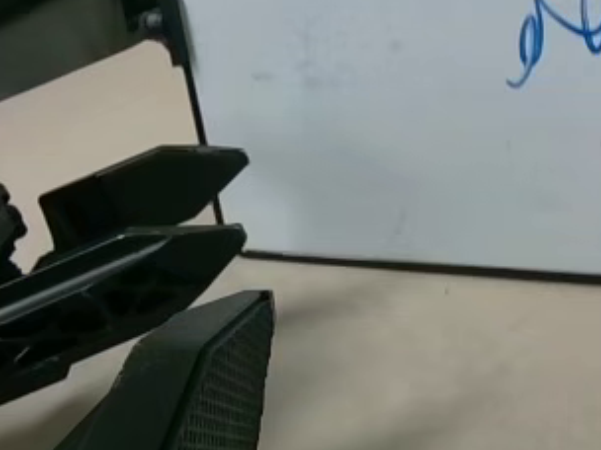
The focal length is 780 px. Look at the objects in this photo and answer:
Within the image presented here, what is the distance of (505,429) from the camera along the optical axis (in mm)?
234

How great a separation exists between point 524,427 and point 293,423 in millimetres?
76

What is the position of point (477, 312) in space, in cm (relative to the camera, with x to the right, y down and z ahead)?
(6.8, 3.4, 29.2)

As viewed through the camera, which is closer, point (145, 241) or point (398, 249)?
point (145, 241)

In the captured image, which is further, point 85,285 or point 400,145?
point 400,145

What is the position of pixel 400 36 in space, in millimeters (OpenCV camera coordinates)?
(37, -70, 289)

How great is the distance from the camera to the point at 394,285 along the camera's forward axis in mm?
322

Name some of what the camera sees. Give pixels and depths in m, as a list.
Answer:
- drawings (584, 28): 0.255 m

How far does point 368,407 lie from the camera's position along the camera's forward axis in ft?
0.850

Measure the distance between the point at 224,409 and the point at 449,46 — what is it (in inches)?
8.88

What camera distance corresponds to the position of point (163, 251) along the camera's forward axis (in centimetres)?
21.9

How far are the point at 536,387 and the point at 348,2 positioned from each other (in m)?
0.156

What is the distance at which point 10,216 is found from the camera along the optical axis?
25.8 cm

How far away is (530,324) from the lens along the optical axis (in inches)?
10.97

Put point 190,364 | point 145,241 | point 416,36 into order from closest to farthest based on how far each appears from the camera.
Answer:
point 190,364
point 145,241
point 416,36

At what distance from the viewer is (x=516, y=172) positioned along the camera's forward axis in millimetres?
284

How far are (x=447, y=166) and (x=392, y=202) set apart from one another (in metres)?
0.029

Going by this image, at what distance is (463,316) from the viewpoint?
29.2 cm
